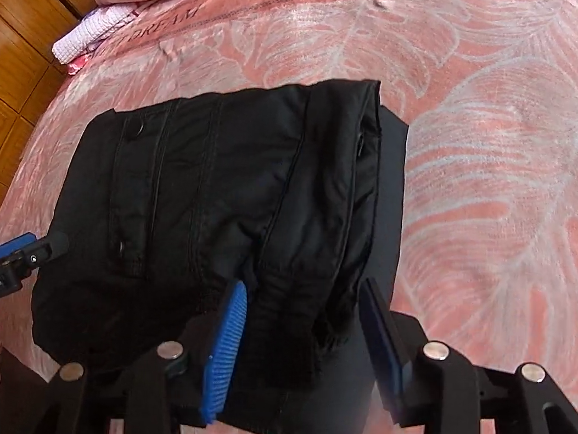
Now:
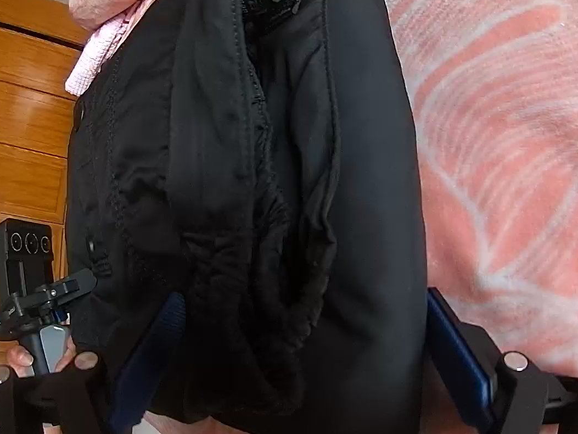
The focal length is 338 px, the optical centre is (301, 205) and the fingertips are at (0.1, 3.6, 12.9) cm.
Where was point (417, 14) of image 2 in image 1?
[420, 174]
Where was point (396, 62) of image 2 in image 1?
[402, 208]
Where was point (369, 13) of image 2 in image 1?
[396, 169]
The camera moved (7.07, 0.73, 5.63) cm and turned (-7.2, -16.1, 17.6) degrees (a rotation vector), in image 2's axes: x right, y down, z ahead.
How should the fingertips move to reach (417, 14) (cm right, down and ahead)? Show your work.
In image 1: (420, 174)
Lens distortion: too large to triangulate
Depth by eye: about 12.6 cm
Right of the camera: about 5.2 cm
Down from the camera: about -8.5 cm
From the fingertips = (right, down, depth) - fingertips = (5.2, -8.5, 12.6) - (0.1, 3.6, 12.9) = (5.1, -12.1, -0.3) cm
Would the fingertips close on that exact spot? no
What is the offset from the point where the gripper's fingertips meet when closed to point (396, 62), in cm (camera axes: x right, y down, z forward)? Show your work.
In image 1: (402, 208)
Lens distortion: large, but it mostly cancels out here
Corrected for the turn = (402, 208) rotated by (7.2, 16.1, -17.6) degrees = (507, 112)
Parallax in x = 507 - 396 = 111 px
Pixels from centre = 507 - 301 = 206 px
Depth = (focal length * move right - pixels from centre * move ahead) / parallax = (338 * 7.07 - 206 * 5.63) / 111 = (2389.66 - 1159.78) / 111 = 1229.88 / 111 = 11.1 cm
Right of the camera: about 3.4 cm
Down from the camera: about -5.2 cm
From the fingertips = (right, down, depth) - fingertips = (3.4, -5.2, 11.1) - (0.1, 3.6, 12.9) = (3.3, -8.8, -1.8) cm
Would the fingertips close on that exact spot? no
